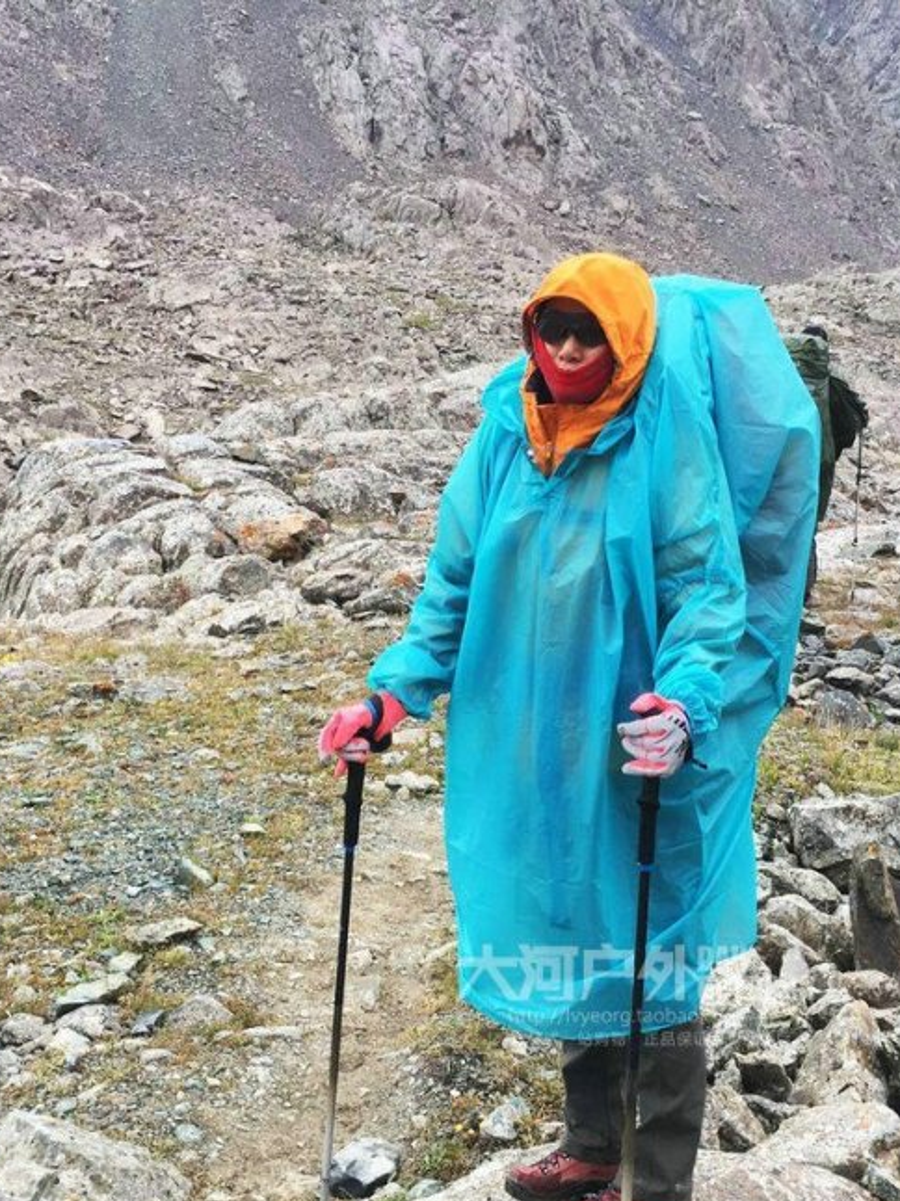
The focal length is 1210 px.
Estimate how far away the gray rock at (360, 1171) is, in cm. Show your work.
Opposite edges: (330, 1168), (399, 1168)
Actual size ≈ 24.8 cm
Size in the image = 399 − 330 = 69 px
Distance from the camera = focal length × actual size / size in the image = 1210 × 24.8 / 69 = 434.9 cm
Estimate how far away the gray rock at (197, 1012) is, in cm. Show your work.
Opposite edges: (168, 1019), (233, 1017)
Actual size ≈ 30.3 cm
Size in the image = √((233 − 168)² + (1019 − 1017)²) = 65 px
Distance from the camera = focal length × actual size / size in the image = 1210 × 30.3 / 65 = 564.0 cm
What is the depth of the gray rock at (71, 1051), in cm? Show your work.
Opposite edges: (52, 1034), (84, 1058)
Actual size ≈ 17.6 cm
Size in the image = √((84 − 52)² + (1058 − 1034)²) = 40 px
Distance from the camera = focal length × actual size / size in the image = 1210 × 17.6 / 40 = 532.4 cm
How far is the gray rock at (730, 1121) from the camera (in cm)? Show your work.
Opposite edges: (727, 1084), (727, 1152)
Actual size ≈ 25.2 cm
Size in the image = 1152 − 1084 = 68 px
Distance from the camera = focal length × actual size / size in the image = 1210 × 25.2 / 68 = 448.4 cm
